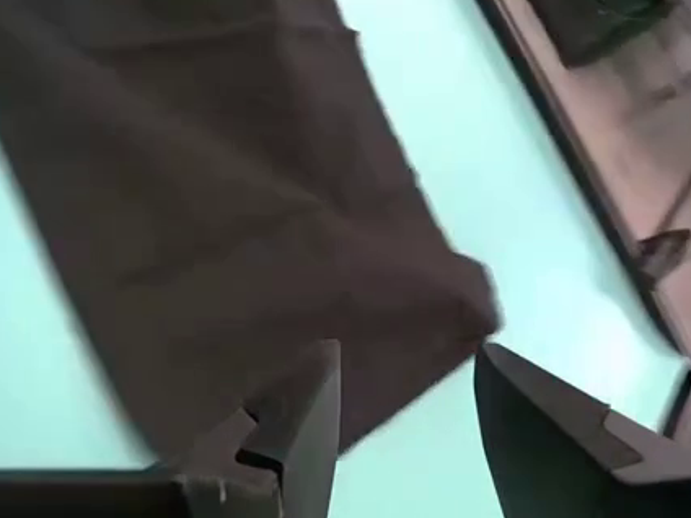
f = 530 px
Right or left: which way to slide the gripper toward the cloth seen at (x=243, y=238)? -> left
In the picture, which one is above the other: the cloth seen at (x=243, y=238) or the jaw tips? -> the cloth seen at (x=243, y=238)
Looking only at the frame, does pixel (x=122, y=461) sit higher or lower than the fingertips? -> lower
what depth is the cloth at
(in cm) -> 26.7 cm
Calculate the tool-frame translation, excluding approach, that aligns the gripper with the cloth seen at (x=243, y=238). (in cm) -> left by 6.6 cm, then down by 2.1 cm
